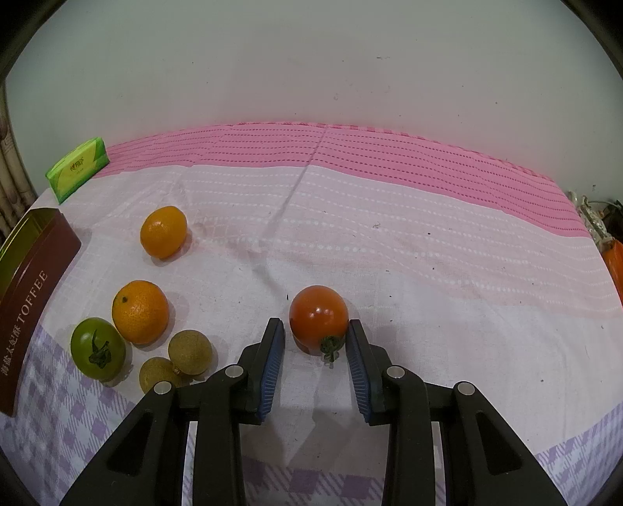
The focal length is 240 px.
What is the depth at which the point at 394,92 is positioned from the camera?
0.282 m

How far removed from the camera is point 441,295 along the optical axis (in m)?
0.139

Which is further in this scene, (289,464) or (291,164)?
(291,164)

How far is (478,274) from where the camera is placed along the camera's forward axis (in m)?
0.152

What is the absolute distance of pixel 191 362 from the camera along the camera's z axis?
95 mm

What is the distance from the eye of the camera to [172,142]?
1.083 feet

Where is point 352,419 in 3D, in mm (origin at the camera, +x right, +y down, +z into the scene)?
(19, 78, 92)

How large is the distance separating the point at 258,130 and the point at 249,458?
14.83 inches

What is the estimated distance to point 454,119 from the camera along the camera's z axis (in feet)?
0.929

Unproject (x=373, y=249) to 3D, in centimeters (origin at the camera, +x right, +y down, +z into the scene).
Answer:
(4.3, -0.3, 16.5)

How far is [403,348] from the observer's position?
0.116 m

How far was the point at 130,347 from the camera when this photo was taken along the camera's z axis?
11.1cm

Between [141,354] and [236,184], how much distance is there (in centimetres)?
17.4

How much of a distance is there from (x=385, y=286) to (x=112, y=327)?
0.171m

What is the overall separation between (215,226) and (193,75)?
33.3 centimetres

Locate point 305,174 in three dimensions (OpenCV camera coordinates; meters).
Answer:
(-0.006, -0.077, 0.230)

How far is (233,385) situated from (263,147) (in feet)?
0.933

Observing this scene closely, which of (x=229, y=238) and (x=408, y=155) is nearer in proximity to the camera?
(x=229, y=238)

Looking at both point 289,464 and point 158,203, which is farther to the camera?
point 158,203

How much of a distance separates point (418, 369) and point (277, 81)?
0.393m

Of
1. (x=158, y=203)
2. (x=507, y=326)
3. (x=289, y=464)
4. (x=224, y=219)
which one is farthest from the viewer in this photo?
(x=158, y=203)

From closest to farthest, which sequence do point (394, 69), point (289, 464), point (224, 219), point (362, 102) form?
point (289, 464)
point (224, 219)
point (394, 69)
point (362, 102)

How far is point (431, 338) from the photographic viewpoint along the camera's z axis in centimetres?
11.9
